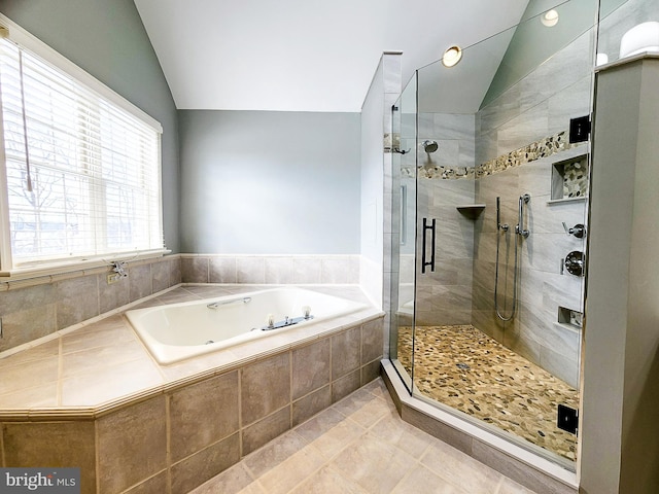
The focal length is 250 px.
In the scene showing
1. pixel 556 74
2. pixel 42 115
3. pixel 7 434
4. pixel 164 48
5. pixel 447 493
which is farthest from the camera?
pixel 164 48

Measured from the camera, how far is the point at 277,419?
52.7 inches

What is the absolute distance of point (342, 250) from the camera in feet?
9.18

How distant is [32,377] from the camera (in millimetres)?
1017

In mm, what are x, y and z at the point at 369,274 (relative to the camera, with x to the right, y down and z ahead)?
(389, 268, 2420)

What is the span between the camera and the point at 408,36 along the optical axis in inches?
80.1

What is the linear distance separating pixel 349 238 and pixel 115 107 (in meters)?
2.24

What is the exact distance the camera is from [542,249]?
75.8 inches

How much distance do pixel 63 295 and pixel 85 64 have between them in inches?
56.5

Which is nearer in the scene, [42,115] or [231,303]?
[42,115]

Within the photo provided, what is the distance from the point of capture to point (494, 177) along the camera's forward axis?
7.94 ft

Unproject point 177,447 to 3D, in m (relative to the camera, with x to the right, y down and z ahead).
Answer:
(-0.63, 0.83, 1.02)

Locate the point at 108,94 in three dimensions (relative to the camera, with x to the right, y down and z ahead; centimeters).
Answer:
(-152, -105, 170)

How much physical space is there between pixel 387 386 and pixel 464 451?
0.60 metres

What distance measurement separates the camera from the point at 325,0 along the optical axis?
185cm

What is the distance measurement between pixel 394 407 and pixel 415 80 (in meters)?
2.38

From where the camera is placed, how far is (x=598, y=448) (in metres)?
0.97

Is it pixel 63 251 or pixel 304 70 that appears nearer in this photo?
pixel 63 251

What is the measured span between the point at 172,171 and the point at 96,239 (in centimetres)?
115

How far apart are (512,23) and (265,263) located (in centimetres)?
318

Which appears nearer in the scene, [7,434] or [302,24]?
[7,434]

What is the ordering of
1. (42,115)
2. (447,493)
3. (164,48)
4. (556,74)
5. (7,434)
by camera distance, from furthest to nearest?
(164,48) > (556,74) > (42,115) > (447,493) > (7,434)

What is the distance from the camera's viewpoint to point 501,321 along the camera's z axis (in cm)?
232
